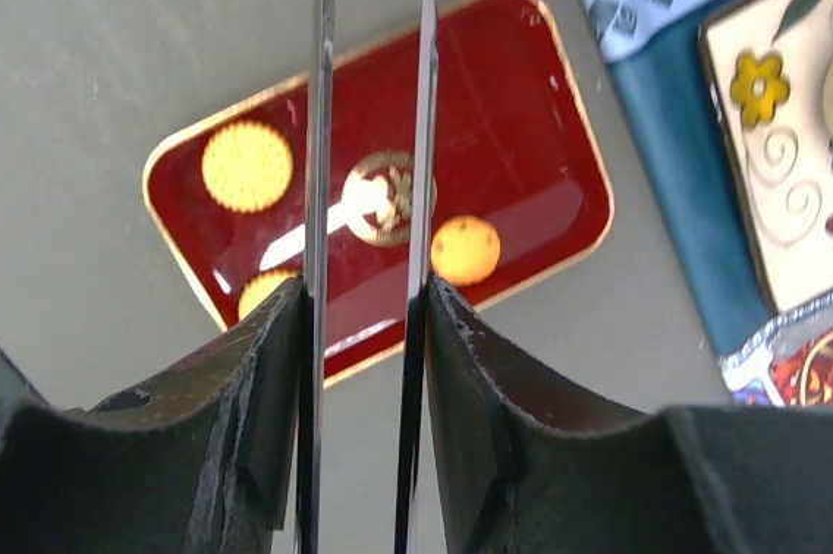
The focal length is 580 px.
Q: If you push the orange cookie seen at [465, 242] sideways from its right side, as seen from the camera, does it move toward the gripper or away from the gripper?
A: toward the gripper
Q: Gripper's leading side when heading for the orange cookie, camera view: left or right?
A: right
